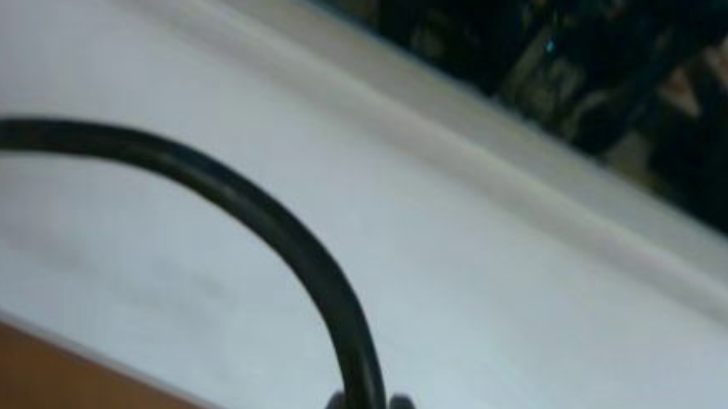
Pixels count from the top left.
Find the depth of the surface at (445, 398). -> 18.0 inches.
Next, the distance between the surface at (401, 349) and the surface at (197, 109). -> 9.3 inches.
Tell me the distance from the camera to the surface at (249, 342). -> 18.3 inches.
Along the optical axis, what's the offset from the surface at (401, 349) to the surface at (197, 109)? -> -3.5 inches.
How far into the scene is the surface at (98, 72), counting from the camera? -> 13.4 inches.
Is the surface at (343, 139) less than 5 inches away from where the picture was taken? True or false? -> False.
